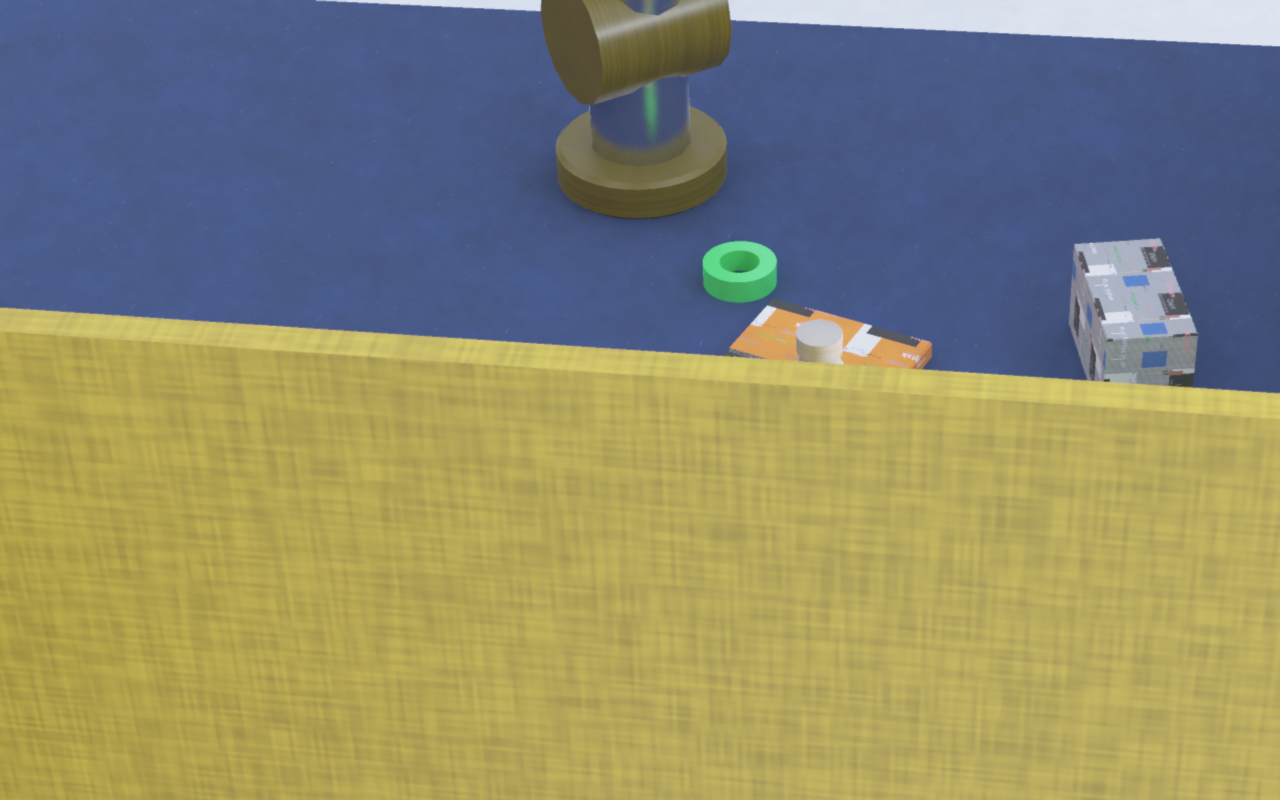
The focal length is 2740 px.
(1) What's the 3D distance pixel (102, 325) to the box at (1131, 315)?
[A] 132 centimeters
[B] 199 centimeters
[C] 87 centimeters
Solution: C
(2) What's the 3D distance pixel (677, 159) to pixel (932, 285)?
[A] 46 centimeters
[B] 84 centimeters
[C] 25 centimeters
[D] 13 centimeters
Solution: C
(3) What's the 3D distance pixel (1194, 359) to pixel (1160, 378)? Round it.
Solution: 3 centimeters
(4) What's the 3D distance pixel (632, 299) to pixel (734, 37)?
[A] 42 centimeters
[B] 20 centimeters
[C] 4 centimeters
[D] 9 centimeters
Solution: A
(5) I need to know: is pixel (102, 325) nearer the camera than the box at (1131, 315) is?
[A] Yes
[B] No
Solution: A
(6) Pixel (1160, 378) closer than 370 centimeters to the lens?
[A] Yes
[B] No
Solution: A
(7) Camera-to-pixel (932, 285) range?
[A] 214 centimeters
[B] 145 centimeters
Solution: A
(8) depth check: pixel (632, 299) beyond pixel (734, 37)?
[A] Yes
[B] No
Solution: B
